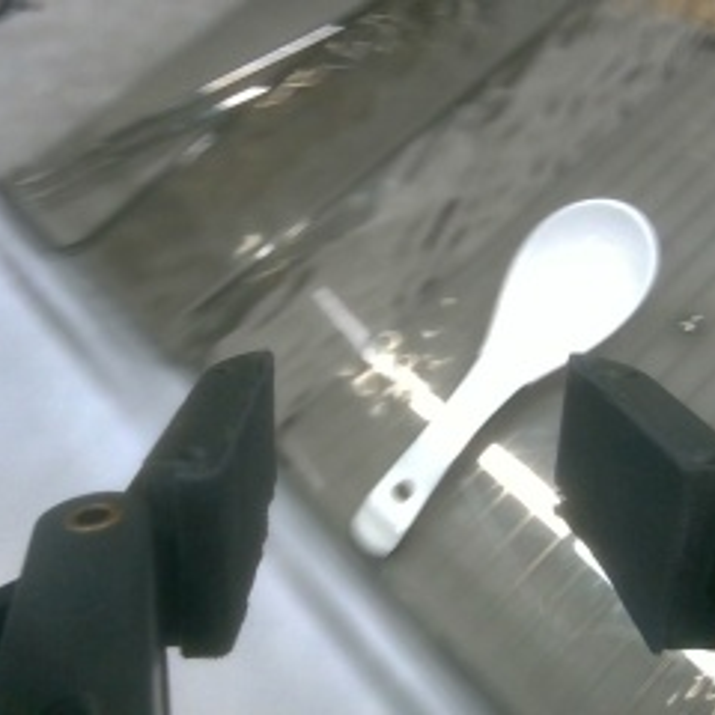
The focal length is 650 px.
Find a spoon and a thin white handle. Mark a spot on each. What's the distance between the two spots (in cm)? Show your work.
Spoon: at (576, 284), depth ≈ 20.7 cm
Thin white handle: at (394, 504), depth ≈ 19.2 cm
Gap in the image plane ≈ 8.9 cm
Depth gap = 20.7 - 19.2 = 1.5 cm
Straight-line distance = √(gap in the image plane² + depth gap²) = √(8.9² + 1.5²) = 9.0 cm
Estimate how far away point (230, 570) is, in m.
0.071
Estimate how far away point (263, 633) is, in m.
0.195
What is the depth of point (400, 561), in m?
0.195
